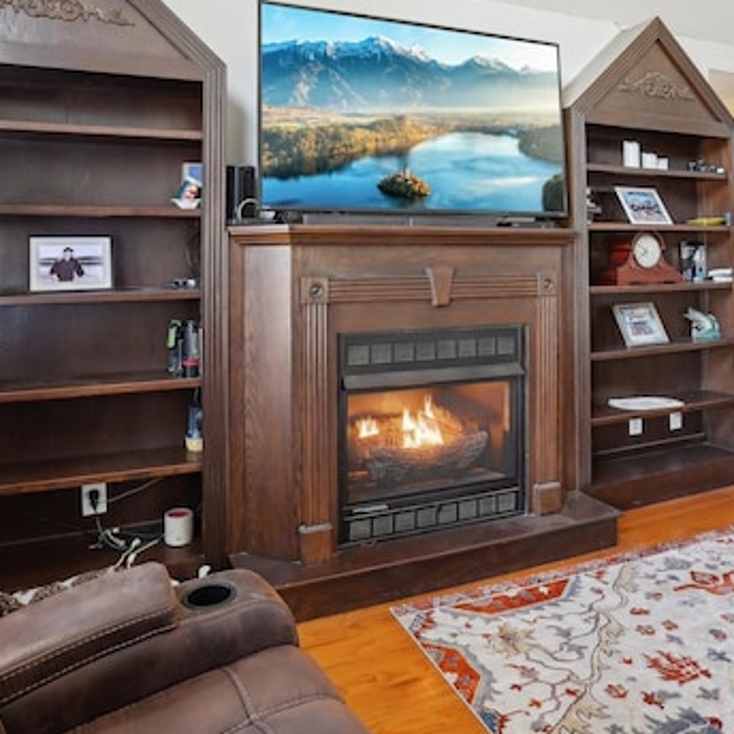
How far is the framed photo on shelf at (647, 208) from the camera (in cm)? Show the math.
Edge pixels: (614, 187), (673, 224)
Real size ≈ 39.9 cm
Size in pixels = sqrt((673 - 614)^2 + (224 - 187)^2) = 70 px
Focal length ≈ 620 px
Distance from the camera = focal length * real size / size in pixels = 620 * 39.9 / 70 = 353.4 cm
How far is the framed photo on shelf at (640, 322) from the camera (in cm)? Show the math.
Edge pixels: (613, 305), (668, 341)
Real size ≈ 37.6 cm
Size in pixels = sqrt((668 - 613)^2 + (341 - 305)^2) = 66 px
Distance from the camera = focal length * real size / size in pixels = 620 * 37.6 / 66 = 353.2 cm
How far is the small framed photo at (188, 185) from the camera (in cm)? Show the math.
Edge pixels: (192, 161), (185, 209)
Real size ≈ 19.3 cm
Size in pixels = sqrt((192 - 185)^2 + (209 - 161)^2) = 49 px
Distance from the camera = focal length * real size / size in pixels = 620 * 19.3 / 49 = 244.2 cm
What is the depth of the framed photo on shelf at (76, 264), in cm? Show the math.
Edge pixels: (28, 264), (112, 264)
Real size ≈ 33.7 cm
Size in pixels = 112 - 28 = 84 px
Distance from the camera = focal length * real size / size in pixels = 620 * 33.7 / 84 = 248.7 cm
